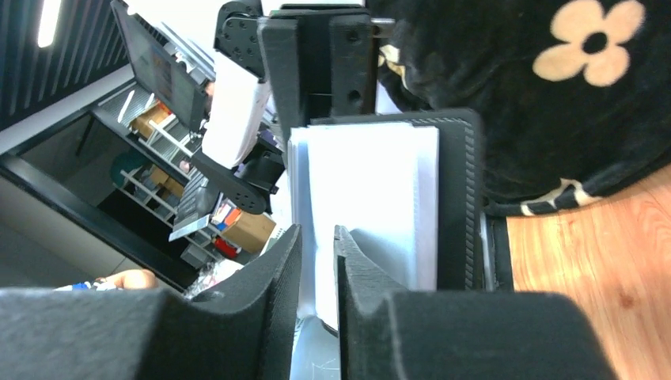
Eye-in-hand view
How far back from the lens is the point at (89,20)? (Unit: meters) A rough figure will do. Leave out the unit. 3.26
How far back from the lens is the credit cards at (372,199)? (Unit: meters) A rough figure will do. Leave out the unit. 0.14
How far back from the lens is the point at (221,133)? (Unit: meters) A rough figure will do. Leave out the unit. 0.42
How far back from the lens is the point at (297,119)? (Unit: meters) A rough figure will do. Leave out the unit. 0.20
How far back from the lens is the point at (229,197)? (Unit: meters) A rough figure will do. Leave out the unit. 0.51
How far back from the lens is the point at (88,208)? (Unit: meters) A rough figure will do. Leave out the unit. 3.67
